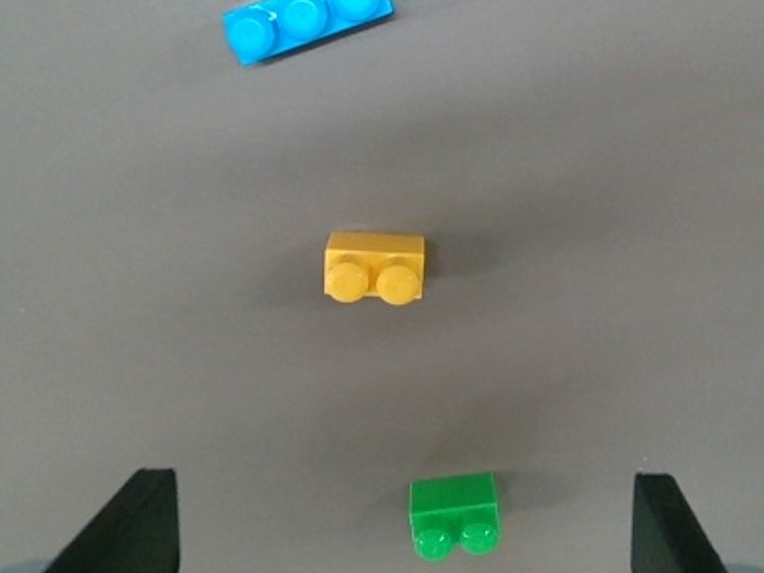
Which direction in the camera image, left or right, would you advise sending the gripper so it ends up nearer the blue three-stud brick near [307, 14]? Left
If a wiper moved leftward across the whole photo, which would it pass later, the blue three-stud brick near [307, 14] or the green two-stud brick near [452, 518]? The blue three-stud brick
